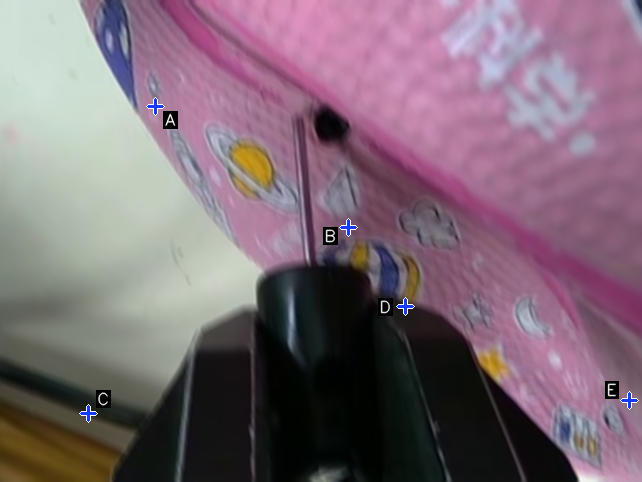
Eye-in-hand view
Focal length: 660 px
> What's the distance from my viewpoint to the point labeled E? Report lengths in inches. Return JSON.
{"answer_in": 3}
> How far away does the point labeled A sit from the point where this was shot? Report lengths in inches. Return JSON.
{"answer_in": 5}
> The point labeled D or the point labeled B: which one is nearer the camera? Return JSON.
{"answer": "point labeled D"}
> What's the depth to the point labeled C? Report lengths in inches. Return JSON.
{"answer_in": 10}
